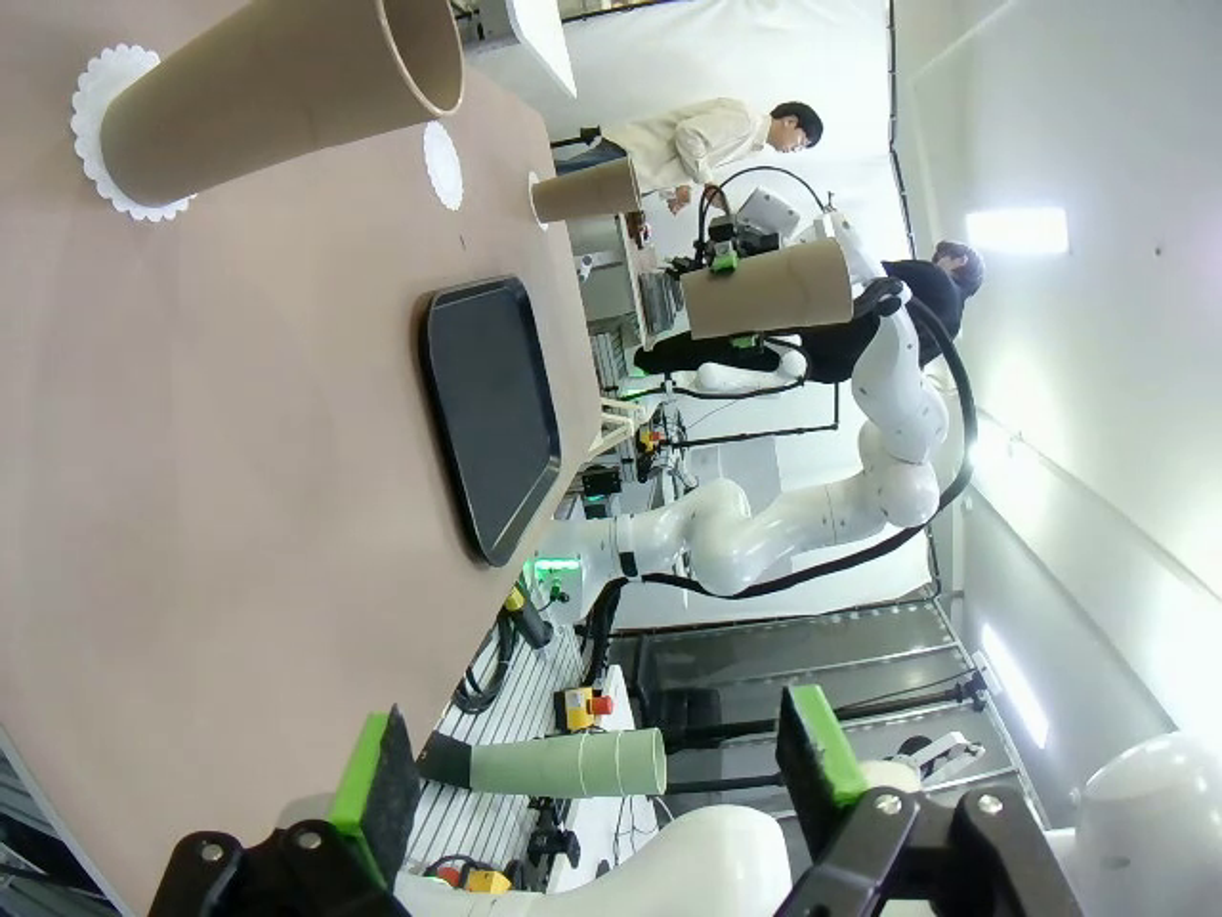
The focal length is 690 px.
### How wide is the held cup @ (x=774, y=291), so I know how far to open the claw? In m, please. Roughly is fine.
0.08 meters.

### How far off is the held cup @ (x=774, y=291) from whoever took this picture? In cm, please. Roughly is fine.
64 centimeters.

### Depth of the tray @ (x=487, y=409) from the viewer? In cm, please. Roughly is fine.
74 centimeters.

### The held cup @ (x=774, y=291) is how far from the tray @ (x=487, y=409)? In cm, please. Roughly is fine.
33 centimeters.

